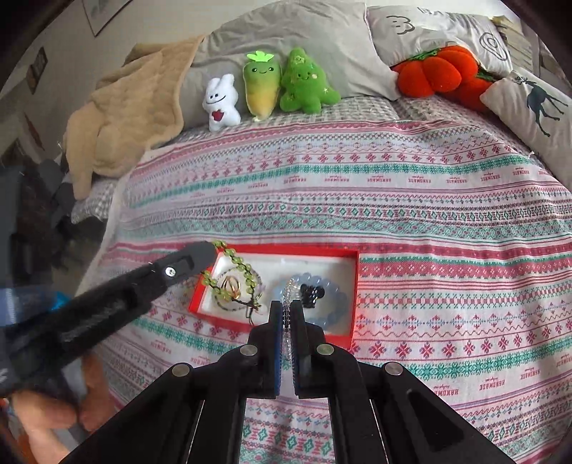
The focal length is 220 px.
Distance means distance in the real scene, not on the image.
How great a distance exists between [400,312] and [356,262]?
8.2 cm

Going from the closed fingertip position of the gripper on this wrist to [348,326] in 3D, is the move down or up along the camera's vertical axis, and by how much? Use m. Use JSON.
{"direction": "down", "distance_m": 0.034}

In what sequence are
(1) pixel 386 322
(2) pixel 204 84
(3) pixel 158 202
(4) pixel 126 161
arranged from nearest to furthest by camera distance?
(1) pixel 386 322 < (3) pixel 158 202 < (2) pixel 204 84 < (4) pixel 126 161

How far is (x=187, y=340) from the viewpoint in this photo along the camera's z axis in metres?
0.262

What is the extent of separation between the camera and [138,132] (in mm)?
644

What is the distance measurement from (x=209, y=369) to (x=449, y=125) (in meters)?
0.496

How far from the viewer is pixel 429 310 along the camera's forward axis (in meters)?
0.206

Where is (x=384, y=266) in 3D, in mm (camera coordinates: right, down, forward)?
(121, 18, 253)

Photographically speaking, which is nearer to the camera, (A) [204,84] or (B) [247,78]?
(B) [247,78]

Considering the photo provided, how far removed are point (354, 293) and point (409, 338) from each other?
85 millimetres

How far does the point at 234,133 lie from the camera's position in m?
0.467

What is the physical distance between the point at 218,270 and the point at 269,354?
20.6 centimetres

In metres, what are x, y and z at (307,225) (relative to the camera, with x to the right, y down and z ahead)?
(0.029, -0.035, 0.300)

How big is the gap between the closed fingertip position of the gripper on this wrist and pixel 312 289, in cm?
9.1

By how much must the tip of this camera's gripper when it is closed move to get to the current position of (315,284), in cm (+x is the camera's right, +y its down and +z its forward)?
(2.9, -0.2, 9.7)

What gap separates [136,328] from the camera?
0.275 m

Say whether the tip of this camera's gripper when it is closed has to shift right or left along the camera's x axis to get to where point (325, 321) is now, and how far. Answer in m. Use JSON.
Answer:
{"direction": "right", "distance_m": 0.036}

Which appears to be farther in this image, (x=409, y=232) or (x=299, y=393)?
(x=409, y=232)

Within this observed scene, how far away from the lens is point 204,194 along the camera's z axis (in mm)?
427

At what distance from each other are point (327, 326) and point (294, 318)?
0.109 m

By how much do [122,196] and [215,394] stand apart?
0.796m

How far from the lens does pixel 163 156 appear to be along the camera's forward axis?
1.701ft

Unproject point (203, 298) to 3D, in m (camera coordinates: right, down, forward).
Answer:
(-0.099, 0.056, 0.248)

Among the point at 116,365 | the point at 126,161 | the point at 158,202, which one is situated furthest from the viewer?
the point at 126,161

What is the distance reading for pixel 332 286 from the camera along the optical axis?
22.0 cm

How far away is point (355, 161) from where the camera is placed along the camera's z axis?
13.79 inches

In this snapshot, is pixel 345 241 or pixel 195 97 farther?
pixel 195 97
